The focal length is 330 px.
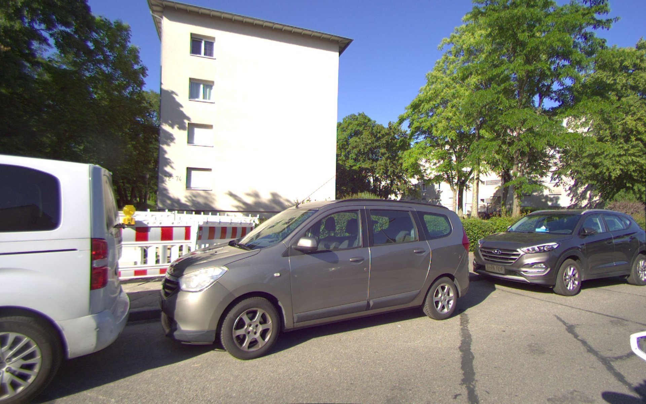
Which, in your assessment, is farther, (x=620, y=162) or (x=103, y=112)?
(x=620, y=162)

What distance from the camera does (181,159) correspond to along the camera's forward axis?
2095cm

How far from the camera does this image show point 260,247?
11.6ft

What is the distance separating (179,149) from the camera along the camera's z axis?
68.6 ft

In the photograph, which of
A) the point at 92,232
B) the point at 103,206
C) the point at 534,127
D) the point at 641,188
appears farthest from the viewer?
the point at 641,188

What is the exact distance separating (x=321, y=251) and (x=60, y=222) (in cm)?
244

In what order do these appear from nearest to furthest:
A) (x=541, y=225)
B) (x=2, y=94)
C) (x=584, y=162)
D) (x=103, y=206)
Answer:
1. (x=103, y=206)
2. (x=541, y=225)
3. (x=2, y=94)
4. (x=584, y=162)

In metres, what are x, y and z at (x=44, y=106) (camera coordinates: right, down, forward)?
(-17.76, -5.94, 20.96)

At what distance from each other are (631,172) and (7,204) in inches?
1379

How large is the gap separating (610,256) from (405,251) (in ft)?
18.7

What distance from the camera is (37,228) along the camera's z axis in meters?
2.56

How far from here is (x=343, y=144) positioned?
162 feet

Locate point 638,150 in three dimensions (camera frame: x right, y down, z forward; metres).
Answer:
(25.01, -4.09, 26.46)

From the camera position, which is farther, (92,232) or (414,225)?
(414,225)

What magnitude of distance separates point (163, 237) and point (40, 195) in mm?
3635

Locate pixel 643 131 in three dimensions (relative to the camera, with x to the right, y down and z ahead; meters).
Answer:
(24.29, -5.32, 25.28)

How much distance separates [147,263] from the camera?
25.6ft

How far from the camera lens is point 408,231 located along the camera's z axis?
4747 mm

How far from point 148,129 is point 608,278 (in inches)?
1052

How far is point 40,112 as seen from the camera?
19889 mm

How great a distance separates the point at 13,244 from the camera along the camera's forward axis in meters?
2.48

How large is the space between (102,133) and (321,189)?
1506 centimetres

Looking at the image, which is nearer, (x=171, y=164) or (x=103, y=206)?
(x=103, y=206)
